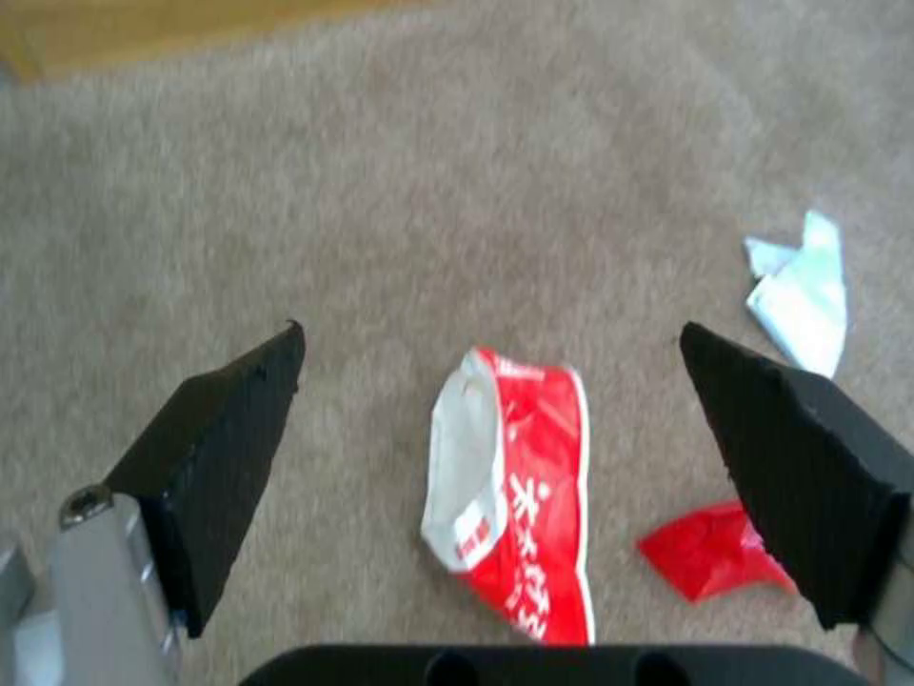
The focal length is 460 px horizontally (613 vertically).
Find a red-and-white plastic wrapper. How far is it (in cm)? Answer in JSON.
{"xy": [506, 503], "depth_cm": 24.8}
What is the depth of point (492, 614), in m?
0.286
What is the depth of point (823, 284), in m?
0.426
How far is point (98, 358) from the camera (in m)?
0.302
